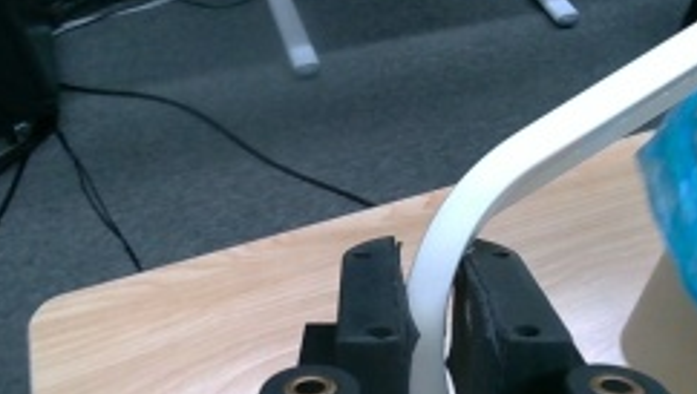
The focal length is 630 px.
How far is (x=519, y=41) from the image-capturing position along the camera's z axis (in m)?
1.733

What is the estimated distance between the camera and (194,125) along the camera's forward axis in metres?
1.535

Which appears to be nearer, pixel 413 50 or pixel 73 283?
pixel 73 283

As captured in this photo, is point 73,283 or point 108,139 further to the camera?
point 108,139

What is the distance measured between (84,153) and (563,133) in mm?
1526

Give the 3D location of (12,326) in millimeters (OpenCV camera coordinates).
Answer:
(-633, 246, 1174)

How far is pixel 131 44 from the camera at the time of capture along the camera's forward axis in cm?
175.3

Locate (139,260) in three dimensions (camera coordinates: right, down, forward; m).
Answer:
(-0.423, 0.131, 1.274)

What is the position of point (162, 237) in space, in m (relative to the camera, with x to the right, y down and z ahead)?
(-0.387, 0.086, 1.313)

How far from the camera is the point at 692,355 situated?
303 mm

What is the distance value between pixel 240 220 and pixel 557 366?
1291mm

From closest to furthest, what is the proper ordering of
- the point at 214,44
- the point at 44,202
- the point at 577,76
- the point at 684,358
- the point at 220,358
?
1. the point at 684,358
2. the point at 220,358
3. the point at 44,202
4. the point at 577,76
5. the point at 214,44

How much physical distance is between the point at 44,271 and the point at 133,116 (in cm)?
46.8

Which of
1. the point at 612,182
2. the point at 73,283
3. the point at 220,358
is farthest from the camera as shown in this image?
the point at 73,283

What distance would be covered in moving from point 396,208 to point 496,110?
1084mm

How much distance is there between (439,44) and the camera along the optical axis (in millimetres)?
1727

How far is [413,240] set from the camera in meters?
0.514

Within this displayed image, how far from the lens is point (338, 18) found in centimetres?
181.5

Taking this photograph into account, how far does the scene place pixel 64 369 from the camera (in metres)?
0.445

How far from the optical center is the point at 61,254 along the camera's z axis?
4.216ft

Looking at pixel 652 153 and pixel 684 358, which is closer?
pixel 652 153

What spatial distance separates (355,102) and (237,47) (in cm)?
39.0

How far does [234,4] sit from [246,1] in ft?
0.113
